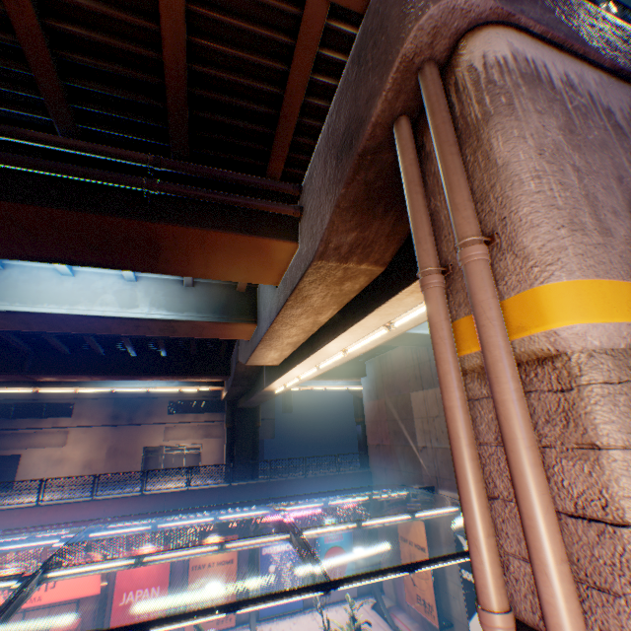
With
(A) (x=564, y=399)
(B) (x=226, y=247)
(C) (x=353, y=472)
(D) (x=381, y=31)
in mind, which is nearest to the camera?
(A) (x=564, y=399)

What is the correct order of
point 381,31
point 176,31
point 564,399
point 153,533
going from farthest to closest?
point 153,533
point 176,31
point 381,31
point 564,399

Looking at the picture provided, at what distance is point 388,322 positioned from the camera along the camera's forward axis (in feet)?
23.3

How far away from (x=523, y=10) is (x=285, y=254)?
4980mm

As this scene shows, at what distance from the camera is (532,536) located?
195 centimetres

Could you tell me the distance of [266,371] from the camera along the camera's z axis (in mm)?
16766

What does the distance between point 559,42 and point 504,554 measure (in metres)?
5.00

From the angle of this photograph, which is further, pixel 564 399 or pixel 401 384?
pixel 401 384

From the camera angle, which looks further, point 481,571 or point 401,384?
point 401,384

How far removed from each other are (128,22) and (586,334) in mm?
6350

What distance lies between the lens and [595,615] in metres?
1.92

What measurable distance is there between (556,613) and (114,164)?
788 centimetres

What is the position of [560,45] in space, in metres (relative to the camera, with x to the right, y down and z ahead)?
(2.63, -2.89, 3.38)

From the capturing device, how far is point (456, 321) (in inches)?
117

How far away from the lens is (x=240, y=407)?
2936 centimetres

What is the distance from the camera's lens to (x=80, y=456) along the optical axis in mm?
34031

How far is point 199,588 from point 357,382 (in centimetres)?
1853

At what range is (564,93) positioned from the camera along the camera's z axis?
3080 mm

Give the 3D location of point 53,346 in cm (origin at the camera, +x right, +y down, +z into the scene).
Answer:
(-1512, 179, 1822)

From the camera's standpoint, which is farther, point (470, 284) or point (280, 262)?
point (280, 262)

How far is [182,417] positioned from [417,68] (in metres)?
41.9

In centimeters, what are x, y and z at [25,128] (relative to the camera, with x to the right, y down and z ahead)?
(-503, -324, 547)

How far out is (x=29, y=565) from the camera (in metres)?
15.8
